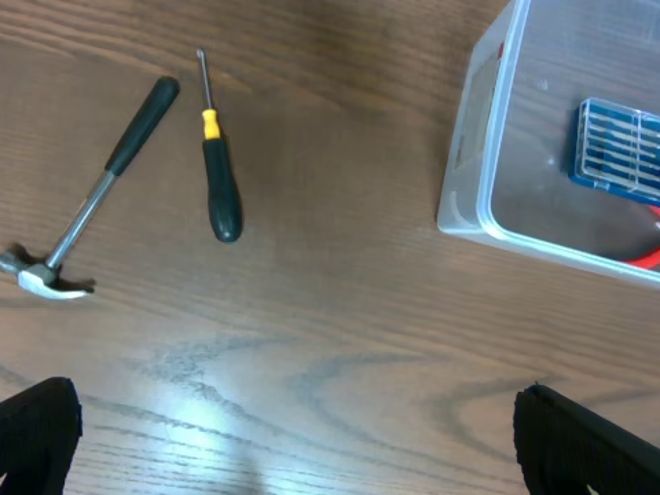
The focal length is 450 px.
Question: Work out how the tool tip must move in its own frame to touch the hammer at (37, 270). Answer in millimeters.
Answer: Left: 186 mm, then down: 81 mm, then forward: 205 mm.

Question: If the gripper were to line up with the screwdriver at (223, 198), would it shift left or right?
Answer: Left.

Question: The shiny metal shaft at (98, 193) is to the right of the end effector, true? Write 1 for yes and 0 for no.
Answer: 0

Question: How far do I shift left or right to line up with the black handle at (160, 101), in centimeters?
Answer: Left: 10.4 cm.

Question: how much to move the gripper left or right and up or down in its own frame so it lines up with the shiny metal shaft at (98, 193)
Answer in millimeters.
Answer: Left: 148 mm, then down: 36 mm.

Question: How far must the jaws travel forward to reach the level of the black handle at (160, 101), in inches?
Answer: 10.9 in.

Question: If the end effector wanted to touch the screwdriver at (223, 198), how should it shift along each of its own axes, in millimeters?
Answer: Left: 55 mm, then down: 39 mm, then forward: 239 mm.

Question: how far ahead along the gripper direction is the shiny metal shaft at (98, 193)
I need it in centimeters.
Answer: 24.2 cm.

